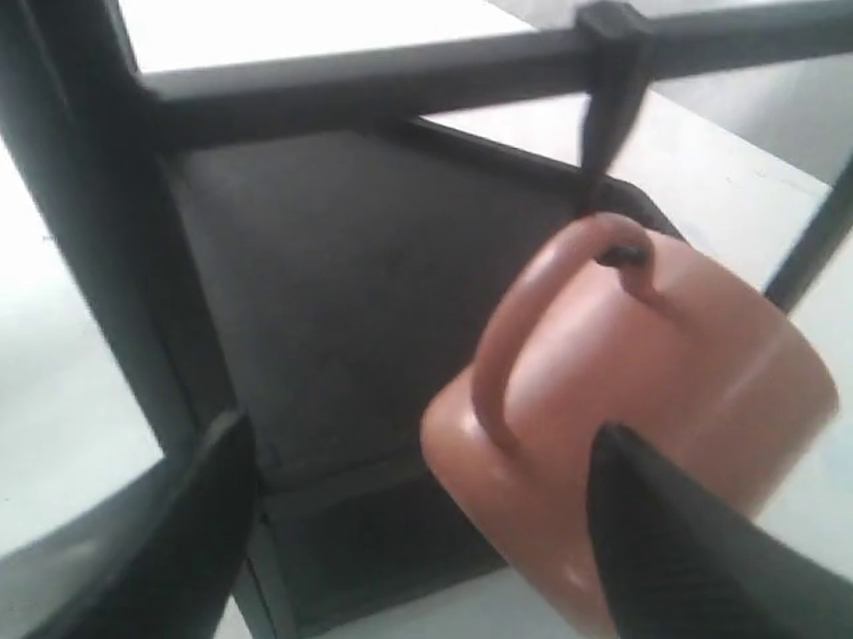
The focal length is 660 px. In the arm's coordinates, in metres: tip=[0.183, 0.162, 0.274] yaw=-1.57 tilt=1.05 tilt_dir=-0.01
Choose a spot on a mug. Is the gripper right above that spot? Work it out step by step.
Mug: at (667, 361)
Where the gripper would land: below the picture
Error right in the picture ≈ 0.060 m
Error up in the picture ≈ 0.042 m
Picture right, in the arm's axes = (cos(yaw), sin(yaw)) = (cos(-1.57), sin(-1.57)) = (0.001, -1.000)
Picture up, in the arm's axes = (-sin(yaw), cos(yaw)) = (1.000, 0.001)
Move = error right × picture right + error up × picture up = 0.060 × (0.001, -1.000) + 0.042 × (1.000, 0.001) = (0.042, -0.060) m
New position = tip + move = (0.183, 0.162) + (0.042, -0.060) = (0.225, 0.102) m
Distance to move = √(0.042² + (-0.060)²) = 0.073 m
Lined up (within 0.02 m)? 0.073 ≥ 0.02, so no
